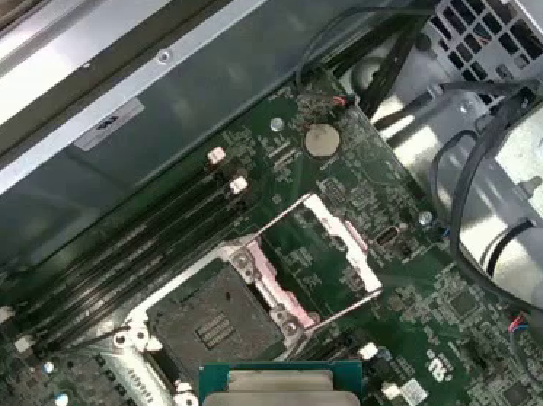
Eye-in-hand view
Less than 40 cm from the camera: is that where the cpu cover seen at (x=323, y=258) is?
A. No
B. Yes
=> B. Yes
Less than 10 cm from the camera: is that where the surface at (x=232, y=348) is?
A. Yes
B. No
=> B. No
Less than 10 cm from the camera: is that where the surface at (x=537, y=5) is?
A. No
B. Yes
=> A. No
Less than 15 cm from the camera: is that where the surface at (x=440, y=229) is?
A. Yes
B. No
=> B. No
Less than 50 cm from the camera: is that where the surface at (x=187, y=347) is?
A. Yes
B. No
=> A. Yes
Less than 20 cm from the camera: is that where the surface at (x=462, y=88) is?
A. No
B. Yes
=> A. No
